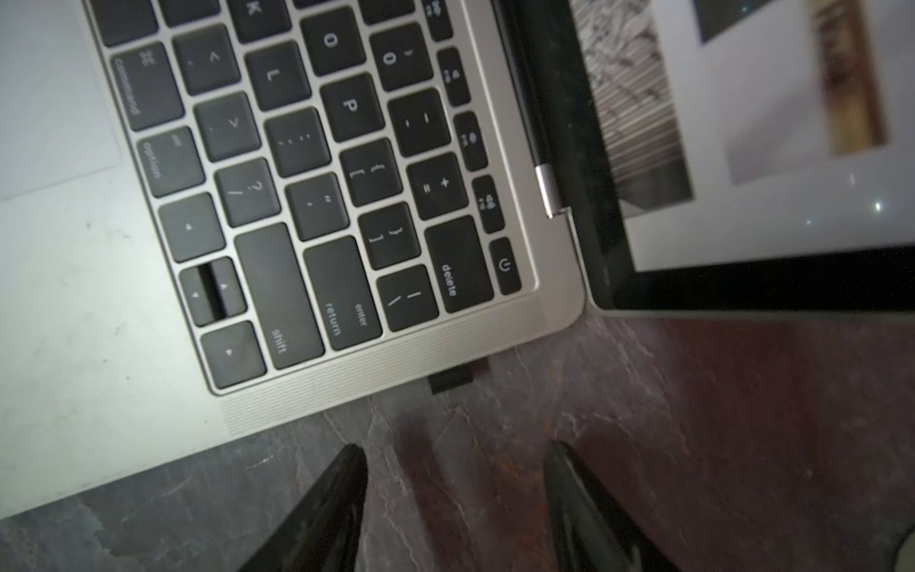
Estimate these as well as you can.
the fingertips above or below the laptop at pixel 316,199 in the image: below
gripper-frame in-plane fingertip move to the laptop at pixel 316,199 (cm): left: 4.3 / up: 6.4
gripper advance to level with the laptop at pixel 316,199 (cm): 3.6
